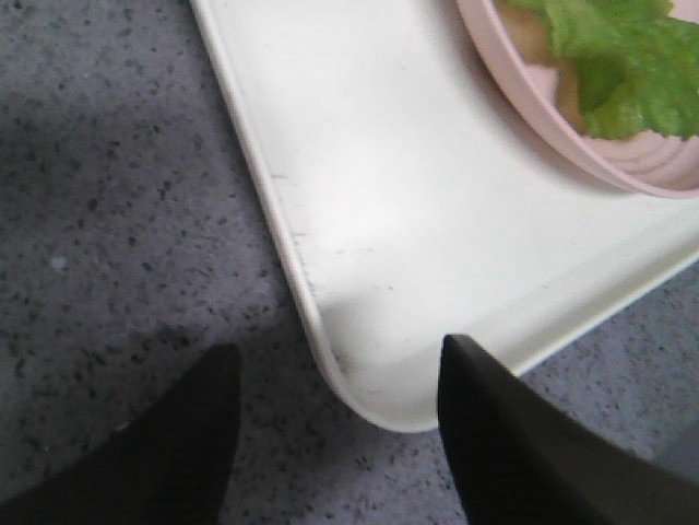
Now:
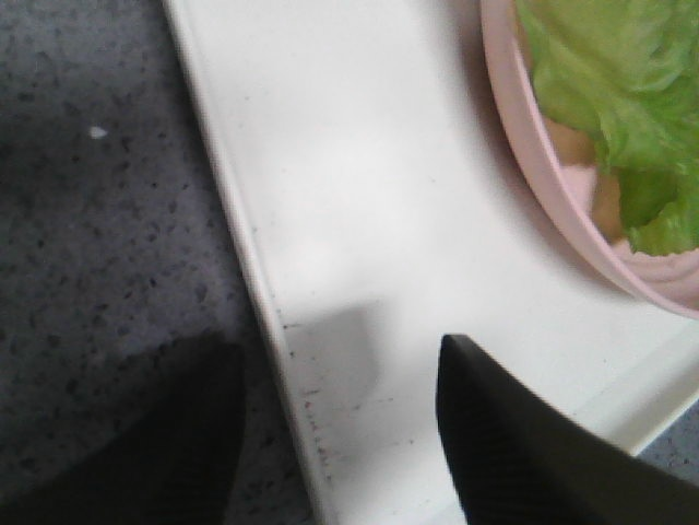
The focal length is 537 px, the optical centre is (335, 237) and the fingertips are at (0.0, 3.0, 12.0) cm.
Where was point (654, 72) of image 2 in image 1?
out of view
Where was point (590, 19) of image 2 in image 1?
out of view
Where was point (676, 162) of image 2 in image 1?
[624, 51]
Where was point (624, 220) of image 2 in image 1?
[581, 107]
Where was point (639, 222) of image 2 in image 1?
[592, 105]
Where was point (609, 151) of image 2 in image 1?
[559, 39]
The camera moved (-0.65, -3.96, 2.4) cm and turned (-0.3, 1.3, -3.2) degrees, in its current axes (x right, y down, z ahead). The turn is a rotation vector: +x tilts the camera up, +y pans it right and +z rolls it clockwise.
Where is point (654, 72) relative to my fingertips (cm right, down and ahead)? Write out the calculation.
Match in image 1: out of view, so can't triangulate
Estimated depth ≈ 17.7 cm
Right of the camera = (x - centre x) * depth / focal length = (654 - 335) * 17.7 / 537 = 10.5 cm
Down from the camera = (y - centre y) * depth / focal length = (72 - 237) * 17.7 / 537 = -5.4 cm
From the fingertips = (right, down, depth) - fingertips = (10.5, -5.4, 17.7) - (0.0, 3.0, 12.0) = (10.5, -8.4, 5.7) cm
Between the fingers? no
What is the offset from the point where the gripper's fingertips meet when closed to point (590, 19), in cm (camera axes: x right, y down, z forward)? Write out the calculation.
Match in image 1: out of view, so can't triangulate
Estimated depth ≈ 15.8 cm
Right of the camera = (x - centre x) * depth / focal length = (590 - 335) * 15.8 / 537 = 7.5 cm
Down from the camera = (y - centre y) * depth / focal length = (19 - 237) * 15.8 / 537 = -6.4 cm
From the fingertips = (right, down, depth) - fingertips = (7.5, -6.4, 15.8) - (0.0, 3.0, 12.0) = (7.5, -9.4, 3.8) cm
Between the fingers? no
